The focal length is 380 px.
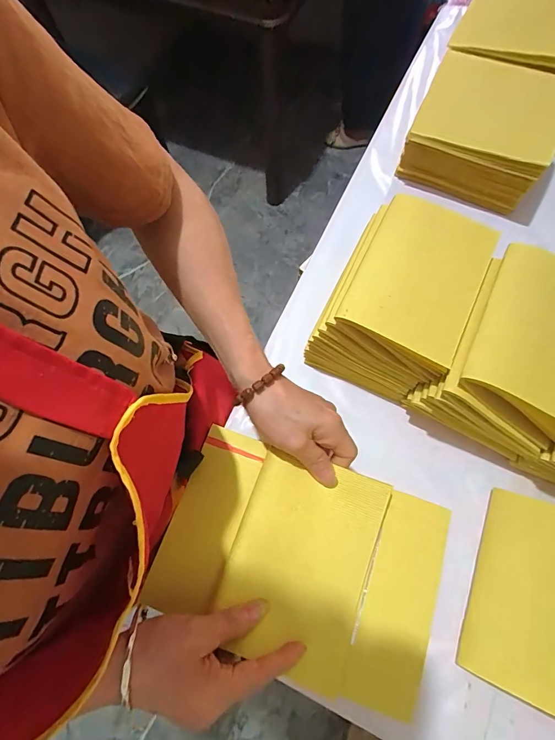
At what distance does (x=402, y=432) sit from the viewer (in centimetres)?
45.3

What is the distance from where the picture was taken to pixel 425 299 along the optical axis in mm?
367

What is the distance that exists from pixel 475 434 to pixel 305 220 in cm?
147.7

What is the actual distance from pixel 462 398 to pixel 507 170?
30.6 cm

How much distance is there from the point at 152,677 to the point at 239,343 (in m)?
0.23

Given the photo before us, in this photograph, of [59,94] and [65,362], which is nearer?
[65,362]

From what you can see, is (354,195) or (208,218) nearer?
(208,218)

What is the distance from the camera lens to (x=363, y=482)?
0.32 m

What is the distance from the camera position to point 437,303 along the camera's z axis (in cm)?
37.0

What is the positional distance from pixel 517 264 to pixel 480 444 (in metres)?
0.18

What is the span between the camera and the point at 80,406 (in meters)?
0.16

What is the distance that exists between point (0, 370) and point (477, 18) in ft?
2.73

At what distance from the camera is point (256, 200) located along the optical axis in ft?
5.63

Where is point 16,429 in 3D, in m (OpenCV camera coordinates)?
(-0.101, 0.023, 0.146)

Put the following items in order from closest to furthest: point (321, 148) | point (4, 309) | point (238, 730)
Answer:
point (4, 309), point (238, 730), point (321, 148)

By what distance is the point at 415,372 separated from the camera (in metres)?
0.36

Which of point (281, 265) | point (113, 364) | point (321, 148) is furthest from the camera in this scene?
point (321, 148)

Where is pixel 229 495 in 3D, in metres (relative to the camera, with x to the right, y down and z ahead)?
(-0.042, 0.112, 0.335)

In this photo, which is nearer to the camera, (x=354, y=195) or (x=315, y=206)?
(x=354, y=195)

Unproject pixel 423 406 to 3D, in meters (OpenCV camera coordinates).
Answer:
(0.145, 0.036, 0.375)

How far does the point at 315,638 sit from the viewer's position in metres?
0.30

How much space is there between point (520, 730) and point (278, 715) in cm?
96.5

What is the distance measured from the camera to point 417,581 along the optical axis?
31.0 cm
